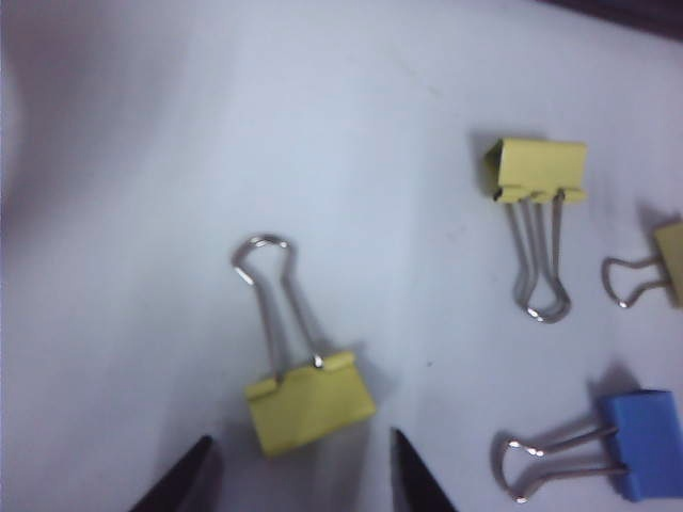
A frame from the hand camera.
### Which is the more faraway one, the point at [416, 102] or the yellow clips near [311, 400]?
The point at [416, 102] is further away.

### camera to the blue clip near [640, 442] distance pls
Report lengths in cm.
Maybe 11.5cm.

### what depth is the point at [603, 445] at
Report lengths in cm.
Roughly 11.7cm from the viewpoint.

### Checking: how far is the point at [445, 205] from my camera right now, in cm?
Close to 12.0cm.

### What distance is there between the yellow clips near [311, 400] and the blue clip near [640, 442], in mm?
~79mm

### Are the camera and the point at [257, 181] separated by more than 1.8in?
Yes

